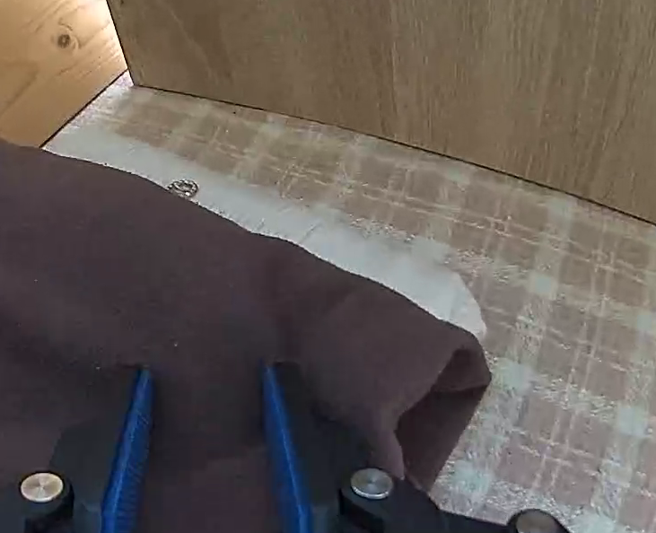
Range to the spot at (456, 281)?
Roughly 21.1 centimeters
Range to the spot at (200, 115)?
Roughly 28.1 centimeters
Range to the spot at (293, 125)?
Roughly 26.5 centimeters
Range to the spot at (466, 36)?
Roughly 19.7 centimeters
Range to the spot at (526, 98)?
Roughly 20.4 centimeters
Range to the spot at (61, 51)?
Roughly 28.5 centimeters
